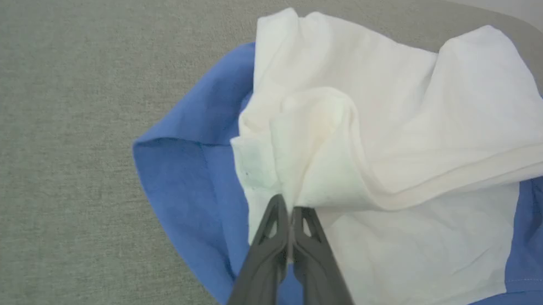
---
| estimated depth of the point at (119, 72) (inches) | 9 |
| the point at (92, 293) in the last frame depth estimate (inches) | 6 |
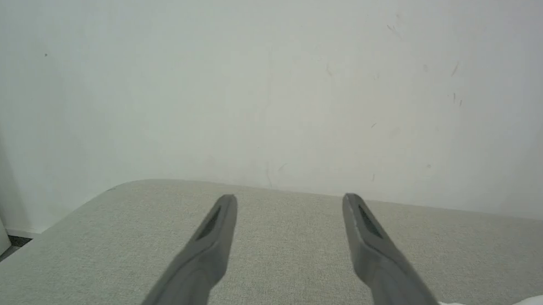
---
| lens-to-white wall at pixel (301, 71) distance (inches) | 23 |
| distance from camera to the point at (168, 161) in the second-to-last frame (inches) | 7 |
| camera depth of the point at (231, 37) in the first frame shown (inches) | 10 |
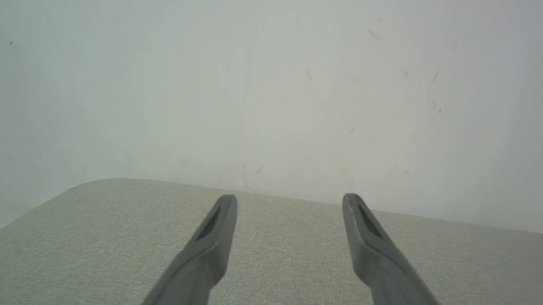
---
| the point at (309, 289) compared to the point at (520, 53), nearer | point at (309, 289) |
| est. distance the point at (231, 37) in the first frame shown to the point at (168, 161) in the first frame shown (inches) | 6 |
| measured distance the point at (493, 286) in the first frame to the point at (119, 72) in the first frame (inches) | 12 |
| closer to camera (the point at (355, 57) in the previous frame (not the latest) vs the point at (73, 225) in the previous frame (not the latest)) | point at (73, 225) in the previous frame (not the latest) |
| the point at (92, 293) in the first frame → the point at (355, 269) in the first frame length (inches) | 6 |
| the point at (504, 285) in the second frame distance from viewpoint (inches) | 11 |
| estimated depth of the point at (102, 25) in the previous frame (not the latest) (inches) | 25 |
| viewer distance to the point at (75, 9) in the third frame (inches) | 23 |
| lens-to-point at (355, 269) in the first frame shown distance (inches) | 6 |
